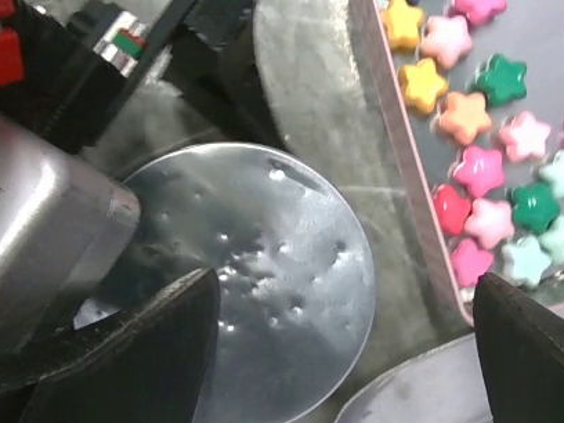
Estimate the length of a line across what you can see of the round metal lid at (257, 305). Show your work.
Physical span ~ 8.4 cm
Endpoints: (130, 176), (336, 384)
Apparent span = sqrt((336 - 130)**2 + (384 - 176)**2) = 293 px
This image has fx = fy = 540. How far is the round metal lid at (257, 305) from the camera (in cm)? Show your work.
Depth = focal length * physical span / apparent span = 540 * 8.4 / 293 = 15.5 cm
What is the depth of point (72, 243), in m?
0.088
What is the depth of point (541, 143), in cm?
24.7
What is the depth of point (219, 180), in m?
0.153
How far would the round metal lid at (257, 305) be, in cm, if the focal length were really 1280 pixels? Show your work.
Depth = focal length * physical span / apparent span = 1280 * 8.4 / 293 = 36.7 cm
